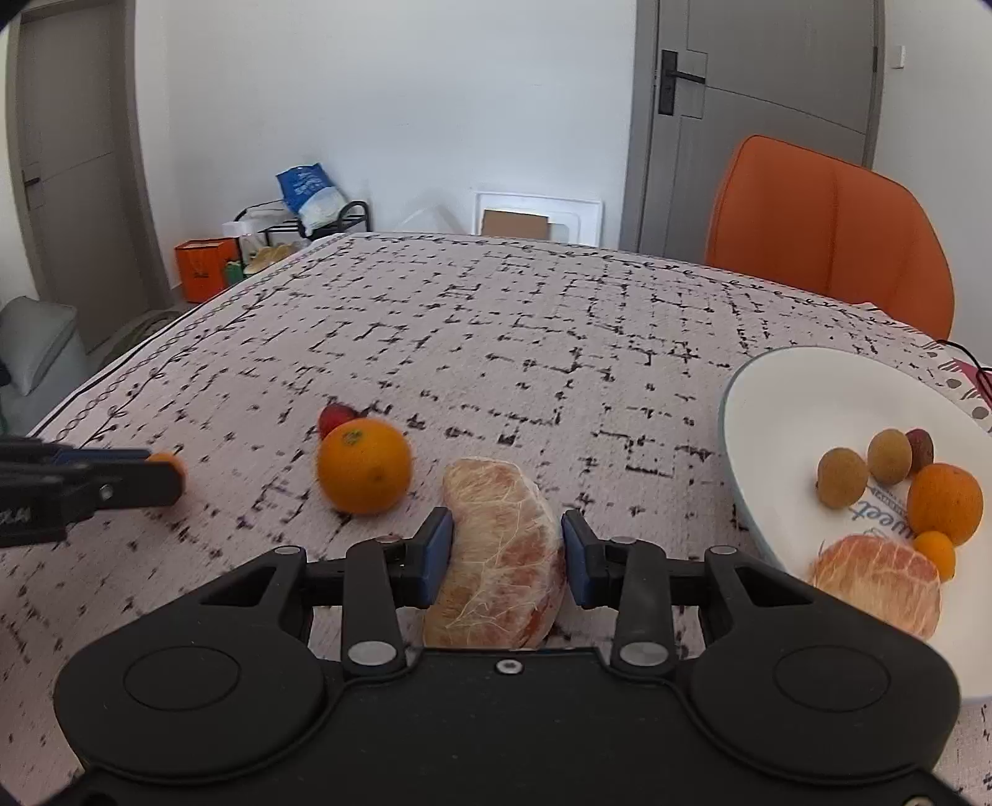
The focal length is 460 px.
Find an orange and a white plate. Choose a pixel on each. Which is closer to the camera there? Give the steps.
Orange: at (363, 460), depth ≈ 16.1 cm
White plate: at (793, 404), depth ≈ 19.9 cm
Comparison: 16.1 < 19.9
Closer to the camera: orange
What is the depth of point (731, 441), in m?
0.16
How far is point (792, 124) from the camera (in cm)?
110.9
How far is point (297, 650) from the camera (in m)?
0.05
